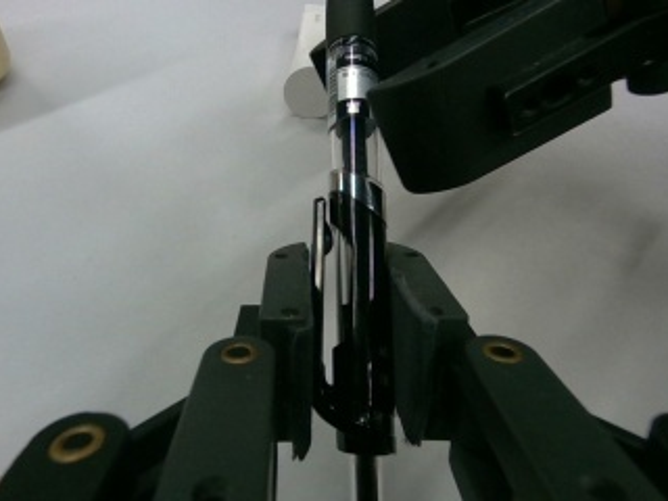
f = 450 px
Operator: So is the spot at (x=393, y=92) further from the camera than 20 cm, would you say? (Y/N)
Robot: N.
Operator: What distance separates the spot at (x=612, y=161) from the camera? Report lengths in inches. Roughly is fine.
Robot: 9 in.
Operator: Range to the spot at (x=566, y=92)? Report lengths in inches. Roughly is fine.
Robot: 3 in.
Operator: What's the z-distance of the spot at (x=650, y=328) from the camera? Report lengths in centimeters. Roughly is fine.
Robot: 17 cm.
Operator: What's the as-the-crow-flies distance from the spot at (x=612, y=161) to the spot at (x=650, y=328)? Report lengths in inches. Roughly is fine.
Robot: 4 in.
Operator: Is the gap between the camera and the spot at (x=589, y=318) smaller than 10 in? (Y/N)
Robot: Y.
